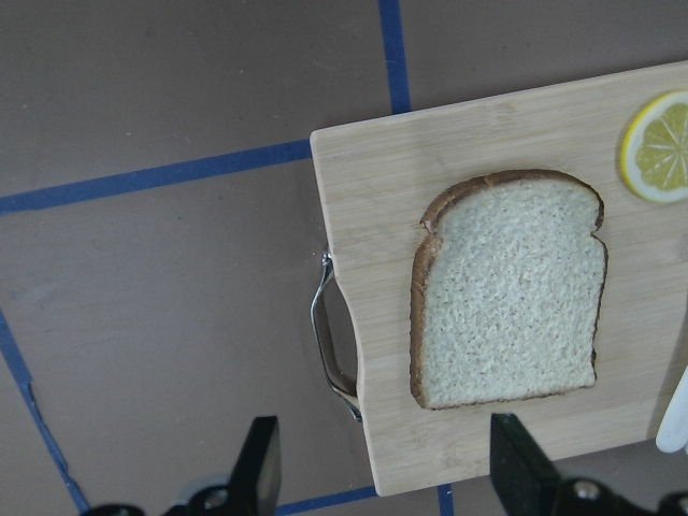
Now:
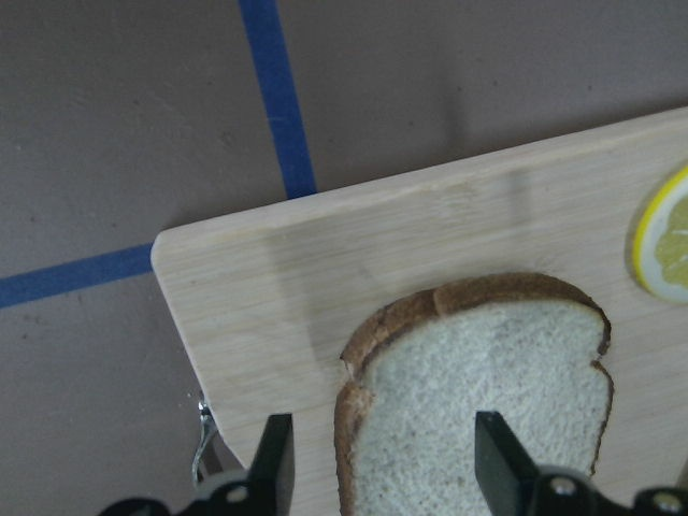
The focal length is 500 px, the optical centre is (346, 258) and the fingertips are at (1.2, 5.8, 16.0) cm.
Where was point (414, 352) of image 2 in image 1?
[470, 213]
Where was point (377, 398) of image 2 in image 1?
[444, 245]
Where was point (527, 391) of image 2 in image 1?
[546, 253]
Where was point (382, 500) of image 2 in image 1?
[442, 333]
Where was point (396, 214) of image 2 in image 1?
[462, 121]
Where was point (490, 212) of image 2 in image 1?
[523, 123]
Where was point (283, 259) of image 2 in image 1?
[390, 146]
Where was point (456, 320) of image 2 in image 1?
[499, 191]
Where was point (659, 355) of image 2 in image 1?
[644, 247]
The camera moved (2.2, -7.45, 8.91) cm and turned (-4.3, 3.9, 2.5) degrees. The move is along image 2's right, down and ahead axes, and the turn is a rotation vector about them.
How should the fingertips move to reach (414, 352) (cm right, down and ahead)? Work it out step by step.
In image 1: (470, 213)
Lens distortion: small
With the camera's turn undone = (470, 213) rotated by (4.3, -3.9, -2.5) degrees = (433, 171)
Shift in y = 171 - 352 = -181 px
Pixels from centre = 171 - 258 = -87 px
Depth = (focal length * move down - pixels from centre * move ahead) / shift = (500 * (-7.45) - (-87) * 8.91) / (-181) = (-3725 - (-775.17)) / (-181) = -2949.83 / (-181) = 16.3 cm
Right of the camera = (x - centre x) * depth / focal length = (414 - 346) * 16.3 / 500 = 2.2 cm
Down from the camera = (y - centre y) * depth / focal length = (352 - 258) * 16.3 / 500 = 3.1 cm
Offset = (right, down, depth) - fingertips = (2.2, 3.1, 16.3) - (1.2, 5.8, 16.0) = (1.0, -2.7, 0.3) cm
Would the fingertips close on that exact spot? no
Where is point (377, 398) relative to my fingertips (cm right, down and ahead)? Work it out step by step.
In image 1: (444, 245)
Lens distortion: small
With the camera's turn undone = (444, 245) rotated by (4.3, -3.9, -2.5) degrees = (408, 204)
Shift in y = 204 - 398 = -194 px
Pixels from centre = 204 - 258 = -54 px
Depth = (focal length * move down - pixels from centre * move ahead) / shift = (500 * (-7.45) - (-54) * 8.91) / (-194) = (-3725 - (-481.14)) / (-194) = -3243.86 / (-194) = 16.7 cm
Right of the camera = (x - centre x) * depth / focal length = (377 - 346) * 16.7 / 500 = 1.0 cm
Down from the camera = (y - centre y) * depth / focal length = (398 - 258) * 16.7 / 500 = 4.7 cm
Offset = (right, down, depth) - fingertips = (1.0, 4.7, 16.7) - (1.2, 5.8, 16.0) = (-0.2, -1.1, 0.7) cm
Would the fingertips close on that exact spot? maybe
